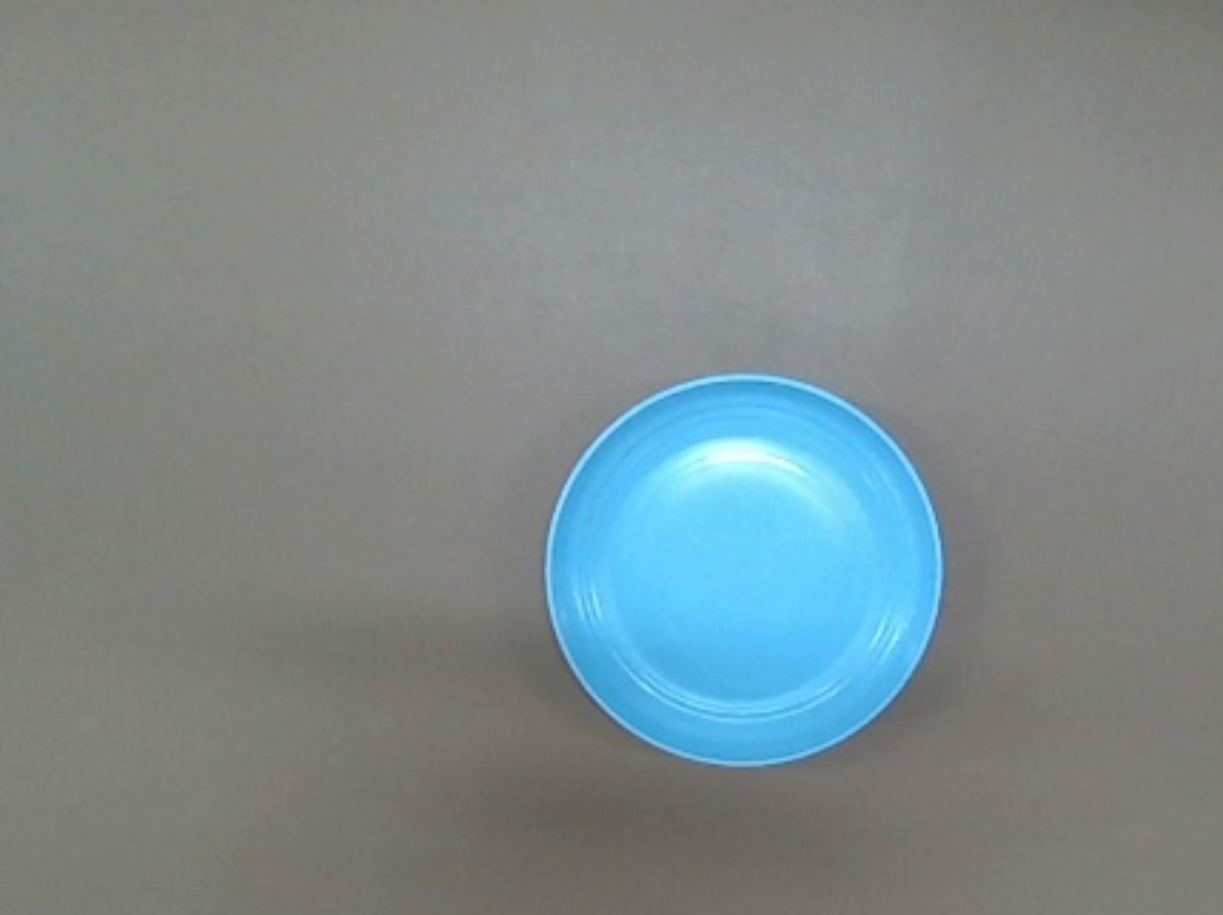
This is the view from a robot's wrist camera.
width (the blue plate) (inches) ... 7.8
